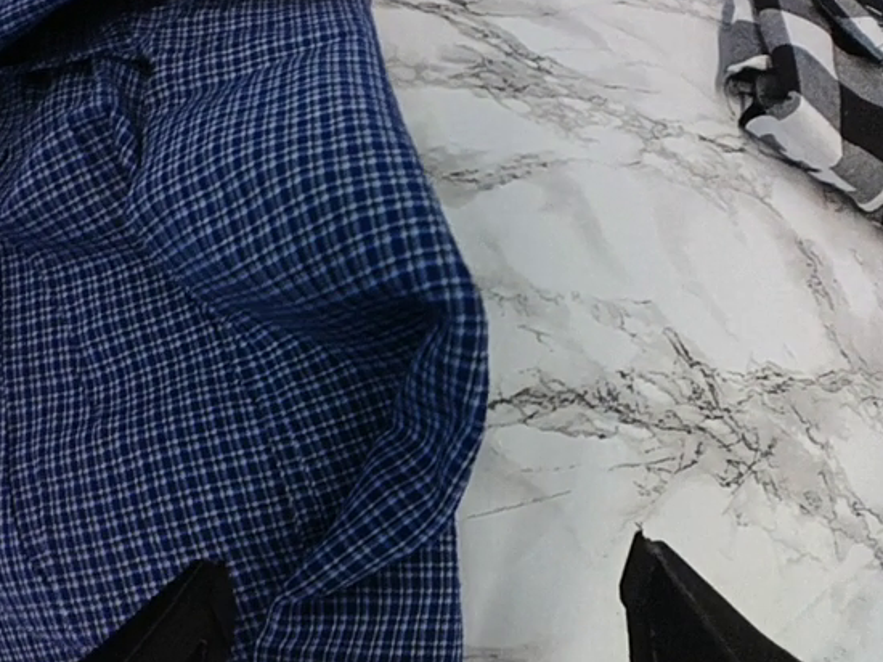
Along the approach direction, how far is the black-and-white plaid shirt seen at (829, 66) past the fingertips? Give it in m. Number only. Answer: 0.184
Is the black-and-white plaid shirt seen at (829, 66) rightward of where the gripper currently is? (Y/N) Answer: Y
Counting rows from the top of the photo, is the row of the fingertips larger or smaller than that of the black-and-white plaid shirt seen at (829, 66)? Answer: larger
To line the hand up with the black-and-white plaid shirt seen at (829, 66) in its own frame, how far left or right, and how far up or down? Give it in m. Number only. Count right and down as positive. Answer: (0.219, -0.110)
